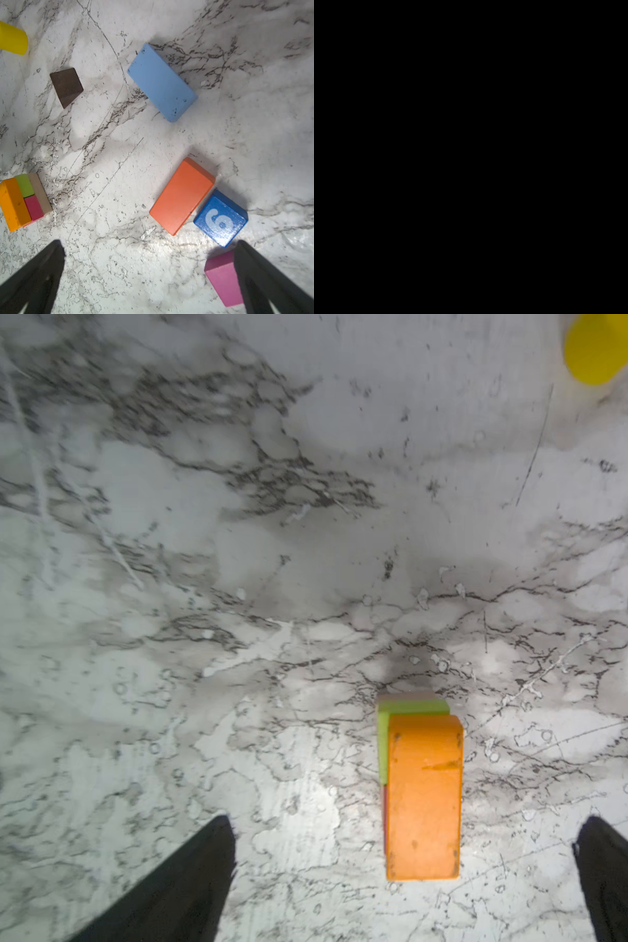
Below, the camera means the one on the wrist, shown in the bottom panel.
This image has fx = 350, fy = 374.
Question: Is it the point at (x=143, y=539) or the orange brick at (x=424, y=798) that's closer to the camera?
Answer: the orange brick at (x=424, y=798)

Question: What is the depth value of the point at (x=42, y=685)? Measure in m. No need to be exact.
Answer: 0.20 meters

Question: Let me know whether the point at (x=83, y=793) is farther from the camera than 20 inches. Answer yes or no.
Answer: no

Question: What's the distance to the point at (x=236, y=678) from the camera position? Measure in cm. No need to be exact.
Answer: 18 centimeters

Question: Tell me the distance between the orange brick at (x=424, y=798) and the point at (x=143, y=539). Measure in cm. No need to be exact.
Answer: 16 centimeters

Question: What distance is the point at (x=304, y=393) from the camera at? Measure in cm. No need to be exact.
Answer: 17 centimeters

